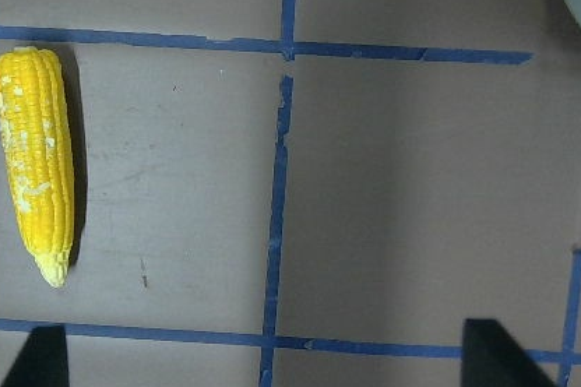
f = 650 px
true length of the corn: 18.1 cm
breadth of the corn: 4.5 cm
